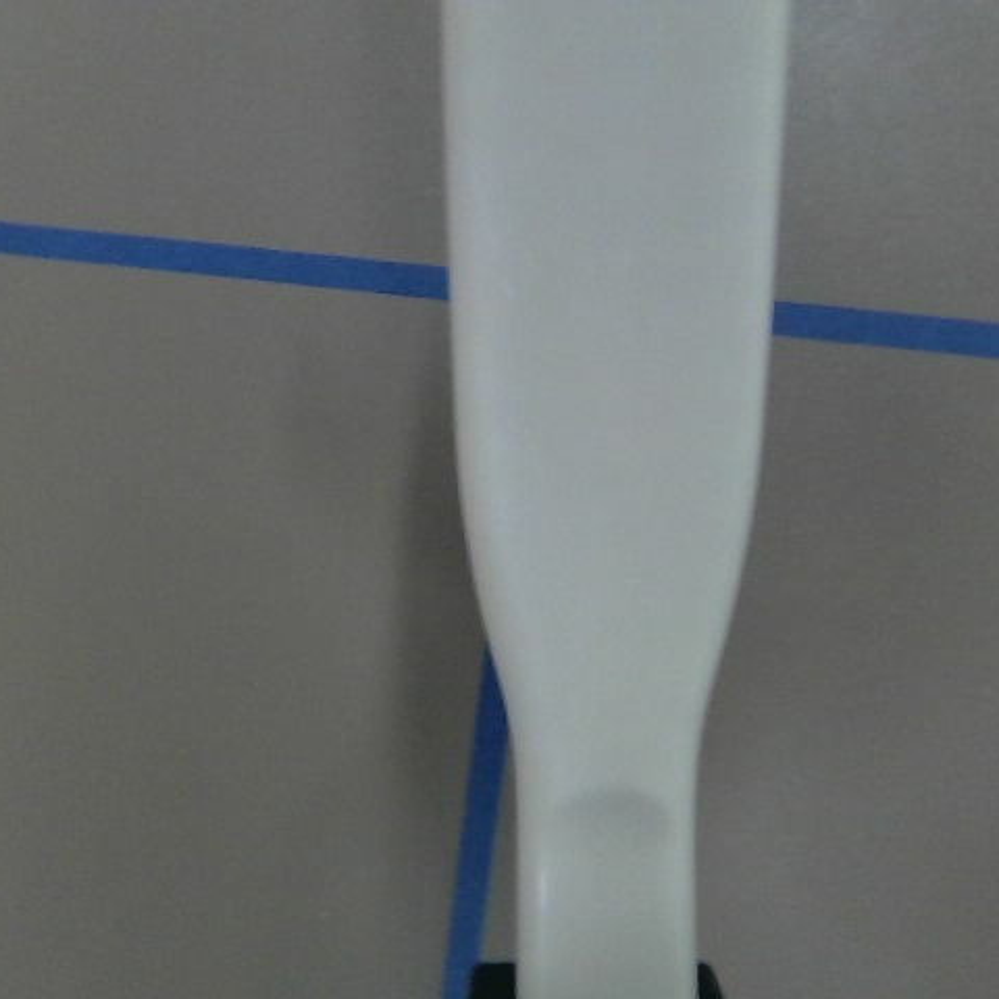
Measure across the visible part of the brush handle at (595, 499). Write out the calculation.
Actual span ≈ 4.0 cm
Edges: (465, 499), (750, 499)
Span in the image = 750 - 465 = 285 px
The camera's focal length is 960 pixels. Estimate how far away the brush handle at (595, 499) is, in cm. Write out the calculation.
Distance from the camera = focal length × actual span / span in the image = 960 × 4.0 / 285 = 13.5 cm
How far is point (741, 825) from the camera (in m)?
0.28
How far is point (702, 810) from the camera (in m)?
0.28
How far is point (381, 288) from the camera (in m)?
0.29
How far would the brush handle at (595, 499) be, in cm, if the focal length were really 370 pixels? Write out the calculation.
Distance from the camera = focal length × actual span / span in the image = 370 × 4.0 / 285 = 5.2 cm
